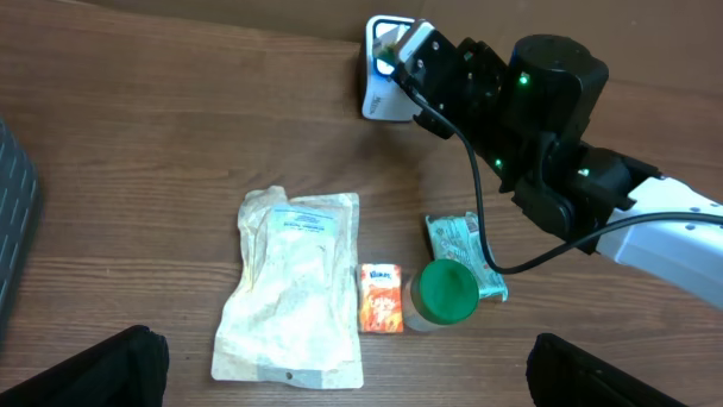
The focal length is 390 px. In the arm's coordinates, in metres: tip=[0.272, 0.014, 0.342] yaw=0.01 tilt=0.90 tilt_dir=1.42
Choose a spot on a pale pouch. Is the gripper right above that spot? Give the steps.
Pale pouch: pixel (288, 331)
Going straight down, the gripper lands at: (276, 379)
Error right in the image ≈ 0.009 m
Error up in the image ≈ 0.047 m
Image right, in the arm's axes = (cos(yaw), sin(yaw)) = (cos(0.01), sin(0.01)) = (1.000, 0.010)
Image up, in the arm's axes = (-sin(yaw), cos(yaw)) = (-0.010, 1.000)
Move = error right × image right + error up × image up = 0.009 × (1.000, 0.010) + 0.047 × (-0.010, 1.000) = (0.009, 0.047) m
New position = tip + move = (0.272, 0.014) + (0.009, 0.047) = (0.281, 0.061) m
Distance to move = √(0.009² + 0.047²) = 0.048 m
Lined up (within 0.02 m)? 0.048 ≥ 0.02, so no
